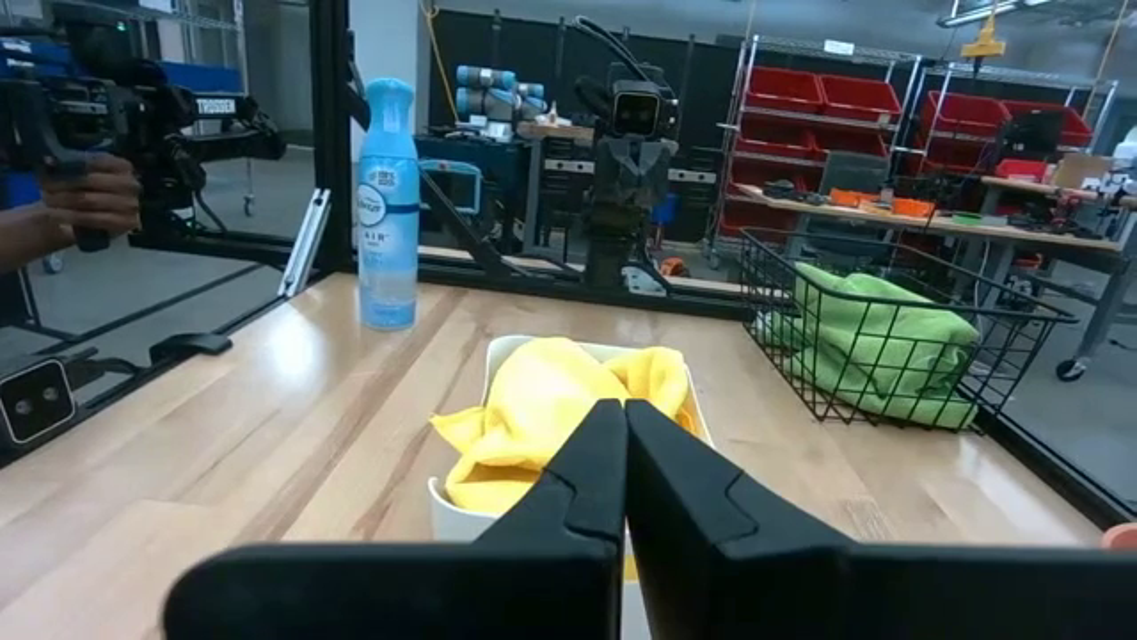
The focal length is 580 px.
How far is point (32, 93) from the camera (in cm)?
52.6
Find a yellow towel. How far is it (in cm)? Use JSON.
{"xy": [507, 434], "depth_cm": 30.8}
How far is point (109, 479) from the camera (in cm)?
34.1
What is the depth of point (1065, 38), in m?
3.873
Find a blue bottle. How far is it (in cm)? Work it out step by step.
Position in the image: (384, 192)
Edges: (388, 79), (388, 328)
Apparent size = 328 - 79 = 249 px
True size ≈ 23.7 cm
Depth = focal length × true size / apparent size = 580 × 23.7 / 249 = 55.2 cm
